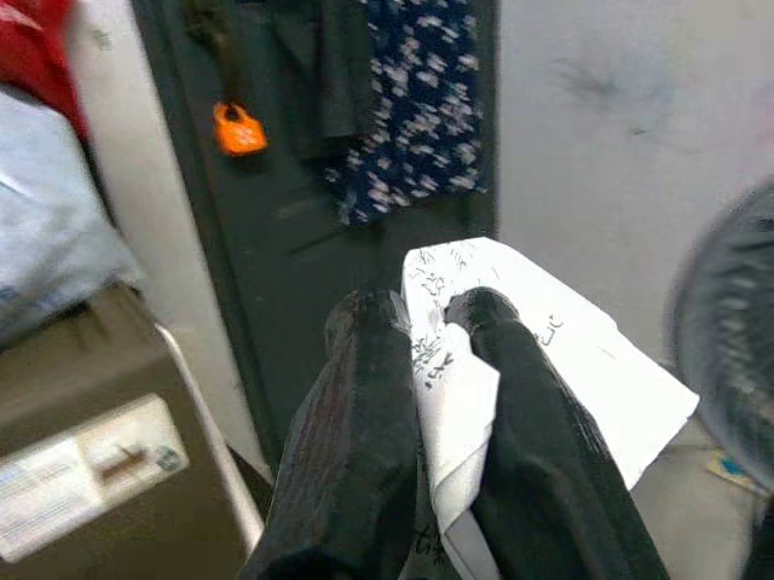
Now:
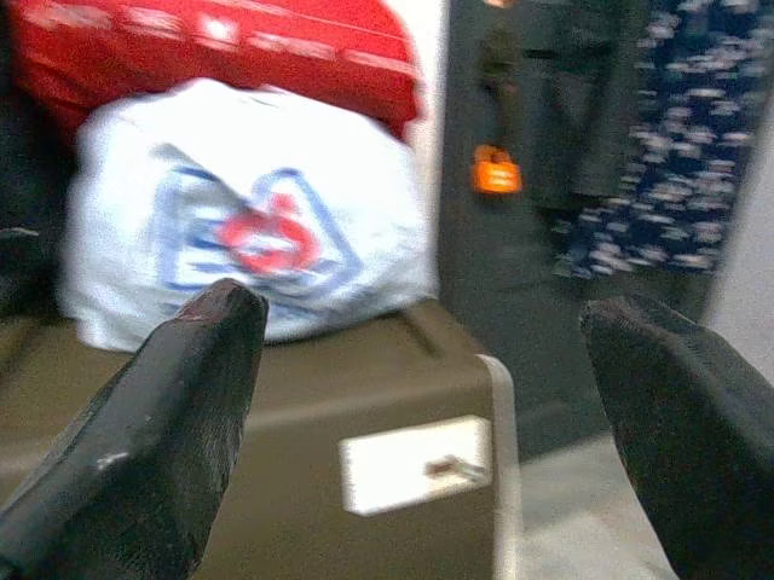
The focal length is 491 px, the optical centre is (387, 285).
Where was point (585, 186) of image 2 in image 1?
[335, 129]
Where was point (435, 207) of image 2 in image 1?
[182, 180]
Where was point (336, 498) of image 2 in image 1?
out of view
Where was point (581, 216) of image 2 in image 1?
[349, 160]
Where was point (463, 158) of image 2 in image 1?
[195, 121]
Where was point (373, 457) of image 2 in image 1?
[20, 485]
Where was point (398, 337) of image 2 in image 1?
[77, 332]
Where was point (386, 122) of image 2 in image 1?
[19, 83]
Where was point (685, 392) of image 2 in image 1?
on the gripper
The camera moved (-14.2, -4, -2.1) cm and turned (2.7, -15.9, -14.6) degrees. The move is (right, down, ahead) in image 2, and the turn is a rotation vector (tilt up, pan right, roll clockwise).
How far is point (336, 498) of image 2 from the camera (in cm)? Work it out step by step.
Match in image 1: out of view, so can't triangulate
Depth: about 34.6 cm
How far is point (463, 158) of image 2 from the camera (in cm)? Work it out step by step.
Match in image 1: (195, 121)
Lens distortion: small
Without the rotation = (195, 121) rotated by (-2.7, 15.9, 14.6) degrees = (381, 131)
Parallax in x = 381 - 463 = -82 px
Pixels from centre = 381 - 387 = -6 px
Depth = (focal length * move right - pixels from centre * move ahead) / parallax = (491 * (-14.2) - (-6) * (-2.1)) / (-82) = (-6972.2 - 12.6) / (-82) = -6984.8 / (-82) = 85.2 cm
